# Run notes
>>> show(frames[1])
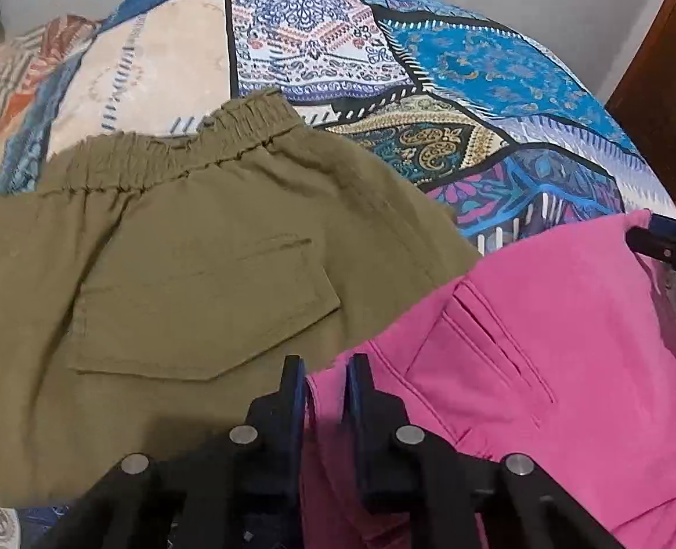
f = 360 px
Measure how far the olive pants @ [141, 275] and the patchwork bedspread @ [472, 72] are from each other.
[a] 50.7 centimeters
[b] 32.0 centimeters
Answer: b
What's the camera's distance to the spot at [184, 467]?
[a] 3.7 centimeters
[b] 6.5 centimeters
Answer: b
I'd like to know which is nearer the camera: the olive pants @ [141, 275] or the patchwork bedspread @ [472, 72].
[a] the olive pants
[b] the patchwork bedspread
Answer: a
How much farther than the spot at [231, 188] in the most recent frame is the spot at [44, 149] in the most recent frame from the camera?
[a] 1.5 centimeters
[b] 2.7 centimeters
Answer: b
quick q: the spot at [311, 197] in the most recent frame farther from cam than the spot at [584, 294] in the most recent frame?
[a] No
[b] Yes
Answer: b
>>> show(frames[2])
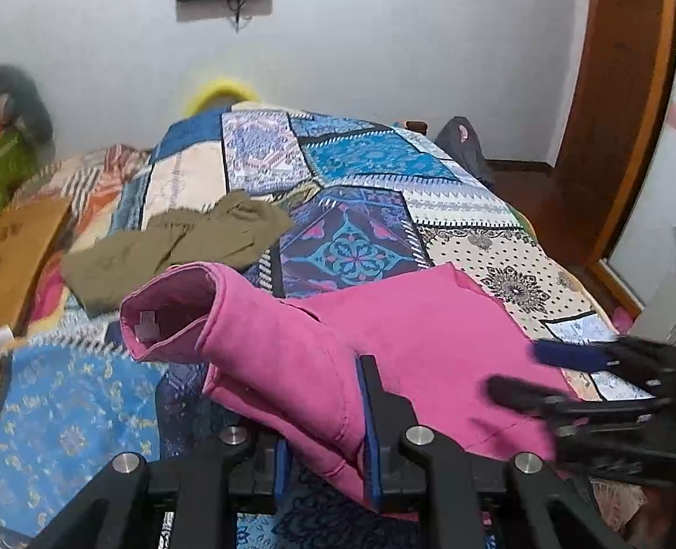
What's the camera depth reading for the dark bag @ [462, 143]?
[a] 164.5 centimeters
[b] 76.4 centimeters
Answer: a
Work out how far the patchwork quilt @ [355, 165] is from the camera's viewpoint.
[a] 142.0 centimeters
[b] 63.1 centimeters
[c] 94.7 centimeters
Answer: b
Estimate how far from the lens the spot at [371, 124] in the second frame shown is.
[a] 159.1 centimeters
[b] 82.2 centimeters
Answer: b
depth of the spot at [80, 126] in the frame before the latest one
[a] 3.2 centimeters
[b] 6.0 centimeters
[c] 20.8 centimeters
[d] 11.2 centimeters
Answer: c
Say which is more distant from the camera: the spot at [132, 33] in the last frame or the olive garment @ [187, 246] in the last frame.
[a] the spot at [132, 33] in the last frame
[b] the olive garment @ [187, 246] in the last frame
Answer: a
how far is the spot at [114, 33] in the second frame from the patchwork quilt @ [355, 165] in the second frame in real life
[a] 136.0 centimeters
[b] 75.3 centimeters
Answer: a
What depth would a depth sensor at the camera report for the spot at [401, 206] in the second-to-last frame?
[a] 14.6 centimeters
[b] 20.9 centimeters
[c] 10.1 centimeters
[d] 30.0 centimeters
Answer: a
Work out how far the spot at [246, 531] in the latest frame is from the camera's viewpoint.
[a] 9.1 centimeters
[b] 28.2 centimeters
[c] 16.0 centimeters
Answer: c
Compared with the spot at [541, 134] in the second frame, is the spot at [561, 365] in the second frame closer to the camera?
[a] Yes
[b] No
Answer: a
